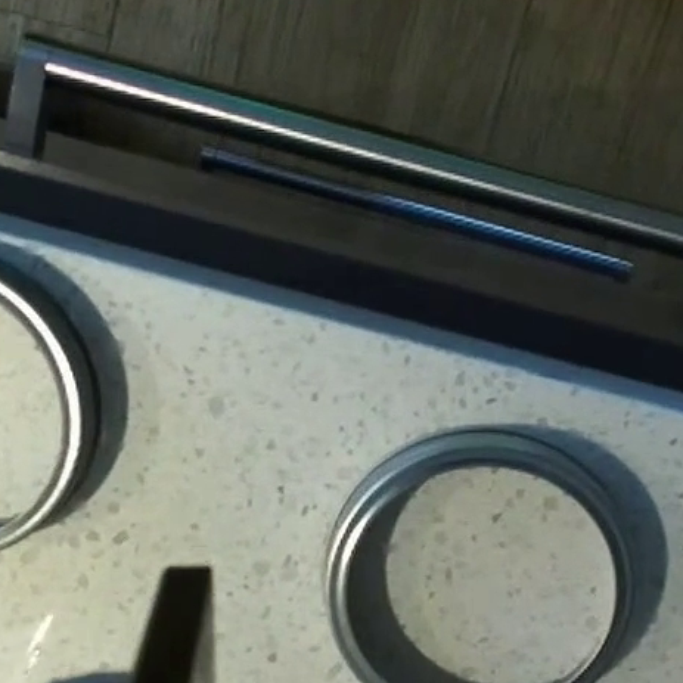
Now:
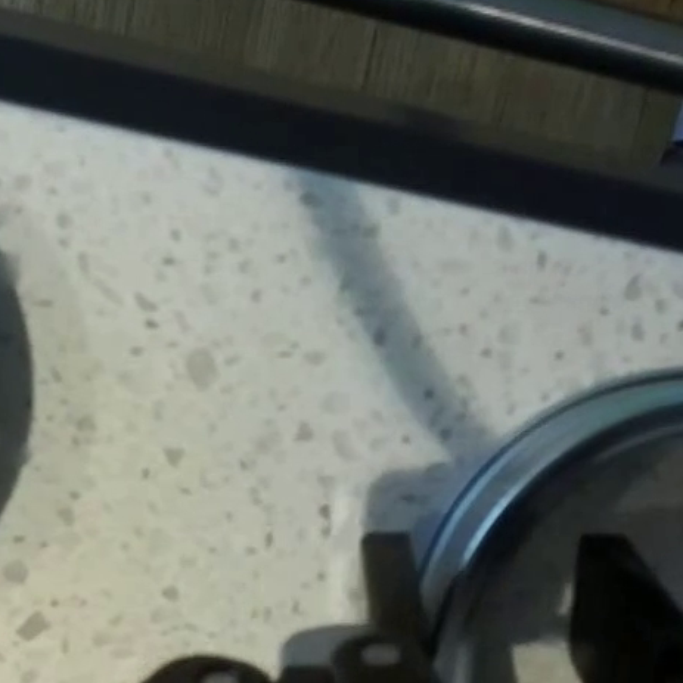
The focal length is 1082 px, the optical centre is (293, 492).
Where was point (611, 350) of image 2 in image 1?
[447, 412]
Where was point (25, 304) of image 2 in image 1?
[126, 367]
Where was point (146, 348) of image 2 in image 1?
[188, 394]
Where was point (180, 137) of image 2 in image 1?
[211, 286]
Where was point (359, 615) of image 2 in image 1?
[296, 549]
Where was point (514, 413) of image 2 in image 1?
[389, 443]
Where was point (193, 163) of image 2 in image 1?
[217, 300]
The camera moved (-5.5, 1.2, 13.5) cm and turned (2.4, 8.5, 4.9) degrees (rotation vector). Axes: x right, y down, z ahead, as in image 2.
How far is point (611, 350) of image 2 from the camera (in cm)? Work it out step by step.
In image 1: (447, 412)
Lens distortion: small
With the camera's turn undone = (447, 412) rotated by (-2.4, -8.5, -4.9) degrees = (280, 452)
Parallax in x = 280 − 611 = -331 px
Pixels from centre = 280 − 293 = -13 px
Depth = (focal length × move right − pixels from centre × move ahead) / parallax = (1082 × (-5.5) − (-13) × 13.5) / (-331) = (-5951 − (-175.5)) / (-331) = -5775.5 / (-331) = 17.4 cm
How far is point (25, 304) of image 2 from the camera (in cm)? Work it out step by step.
In image 1: (126, 367)
Lens distortion: small
With the camera's turn undone = (126, 367) rotated by (-2.4, -8.5, -4.9) degrees = (-51, 431)
Parallax in y = 431 − 304 = 127 px
Pixels from centre = 431 − 492 = -61 px
Depth = (focal length × move down − pixels from centre × move ahead) / parallax = (1082 × 1.2 − (-61) × 13.5) / 127 = (1298.4 − (-823.5)) / 127 = 2121.9 / 127 = 16.7 cm
